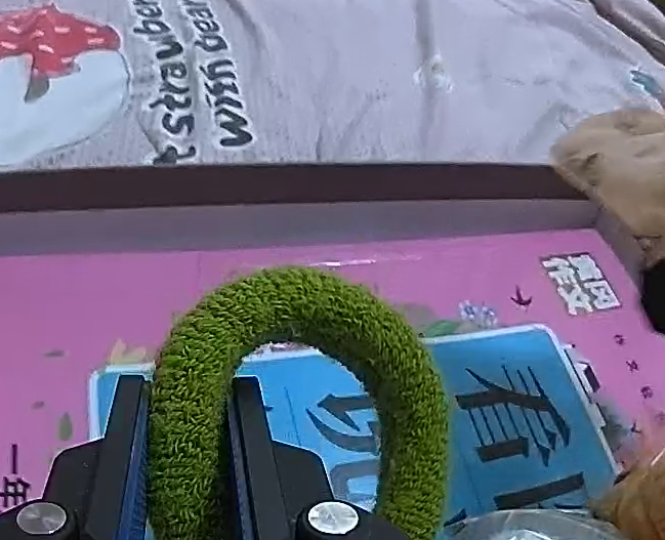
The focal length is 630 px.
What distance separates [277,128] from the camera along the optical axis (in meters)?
0.296

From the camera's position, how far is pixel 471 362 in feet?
0.717

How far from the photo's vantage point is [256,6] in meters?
0.379

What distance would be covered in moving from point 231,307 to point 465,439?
11.0 centimetres

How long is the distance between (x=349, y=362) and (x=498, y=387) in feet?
0.321

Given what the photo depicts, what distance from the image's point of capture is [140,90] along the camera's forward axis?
29.1 cm

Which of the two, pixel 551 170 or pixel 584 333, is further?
pixel 551 170

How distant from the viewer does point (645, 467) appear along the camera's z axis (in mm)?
175

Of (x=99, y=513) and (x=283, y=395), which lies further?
(x=283, y=395)

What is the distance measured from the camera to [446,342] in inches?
8.75

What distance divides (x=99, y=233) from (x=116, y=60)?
0.454ft

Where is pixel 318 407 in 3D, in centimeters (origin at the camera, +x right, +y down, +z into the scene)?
(-0.4, 4.2, 19.2)

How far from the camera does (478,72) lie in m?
0.383

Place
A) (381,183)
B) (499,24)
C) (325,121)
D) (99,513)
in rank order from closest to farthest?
1. (99,513)
2. (381,183)
3. (325,121)
4. (499,24)

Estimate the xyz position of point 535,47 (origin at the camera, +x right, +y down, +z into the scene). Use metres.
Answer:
(0.155, -0.158, 0.430)

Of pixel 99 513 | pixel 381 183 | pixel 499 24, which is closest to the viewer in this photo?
pixel 99 513

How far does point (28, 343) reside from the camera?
0.182 meters

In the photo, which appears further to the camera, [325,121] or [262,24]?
[262,24]

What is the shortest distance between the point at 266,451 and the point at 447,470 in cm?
5.3

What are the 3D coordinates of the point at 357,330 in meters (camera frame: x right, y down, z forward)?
(0.005, 0.013, 0.132)

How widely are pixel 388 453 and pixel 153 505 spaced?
5.4cm

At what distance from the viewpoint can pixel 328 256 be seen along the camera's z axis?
0.777 feet

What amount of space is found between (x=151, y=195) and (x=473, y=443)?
13.8 centimetres
